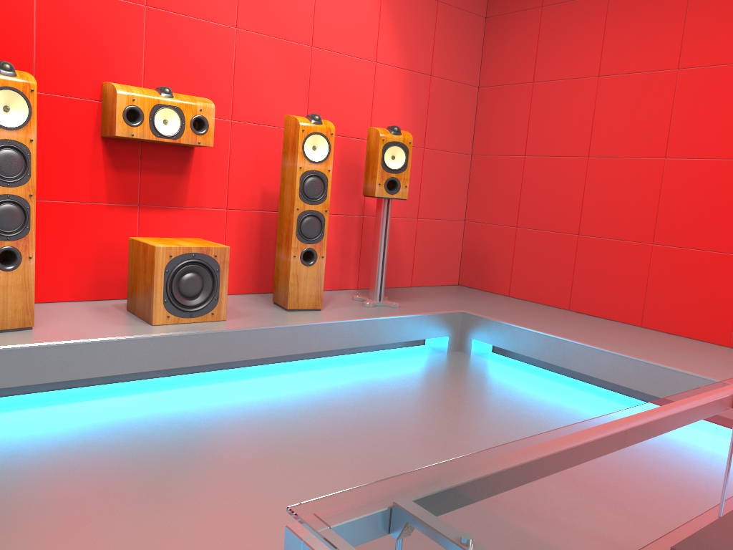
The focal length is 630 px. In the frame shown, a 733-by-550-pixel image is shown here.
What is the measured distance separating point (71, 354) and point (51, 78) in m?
1.37

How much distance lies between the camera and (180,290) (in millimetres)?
2902

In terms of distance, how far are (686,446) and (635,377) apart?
8.24ft

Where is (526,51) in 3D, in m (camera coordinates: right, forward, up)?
(1.11, 4.41, 1.55)

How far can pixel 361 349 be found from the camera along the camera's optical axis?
3657mm

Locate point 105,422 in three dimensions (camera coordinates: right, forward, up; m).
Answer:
(-0.97, 2.35, -0.55)

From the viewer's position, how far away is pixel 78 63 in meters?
3.04

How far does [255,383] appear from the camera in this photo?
116 inches

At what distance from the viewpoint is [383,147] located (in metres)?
3.61

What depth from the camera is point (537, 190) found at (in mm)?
4357

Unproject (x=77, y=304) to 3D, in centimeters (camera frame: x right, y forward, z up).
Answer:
(-143, 314, -15)

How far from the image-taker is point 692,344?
342 centimetres

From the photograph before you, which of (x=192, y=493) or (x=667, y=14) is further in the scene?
(x=667, y=14)

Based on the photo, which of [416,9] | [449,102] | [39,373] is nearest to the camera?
[39,373]

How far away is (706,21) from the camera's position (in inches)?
137

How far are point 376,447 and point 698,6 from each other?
9.90ft

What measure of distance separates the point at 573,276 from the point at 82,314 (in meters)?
2.94

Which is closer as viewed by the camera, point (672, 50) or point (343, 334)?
point (343, 334)

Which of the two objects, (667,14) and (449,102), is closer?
(667,14)

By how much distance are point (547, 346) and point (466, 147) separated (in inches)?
76.5

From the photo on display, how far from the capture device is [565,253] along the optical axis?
420 centimetres

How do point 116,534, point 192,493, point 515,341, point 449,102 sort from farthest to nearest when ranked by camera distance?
1. point 449,102
2. point 515,341
3. point 192,493
4. point 116,534

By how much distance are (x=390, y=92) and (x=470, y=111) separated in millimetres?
792
